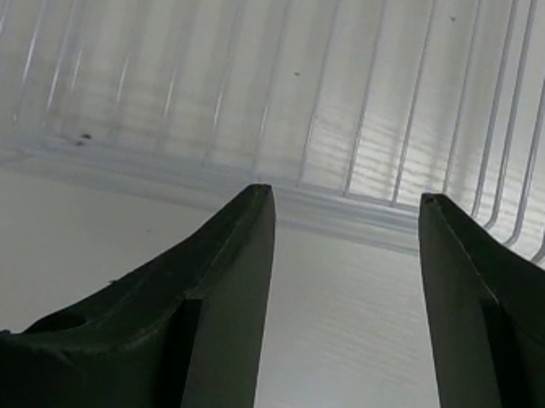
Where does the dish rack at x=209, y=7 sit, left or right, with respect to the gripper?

left

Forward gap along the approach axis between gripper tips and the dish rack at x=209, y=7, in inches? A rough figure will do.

10 inches

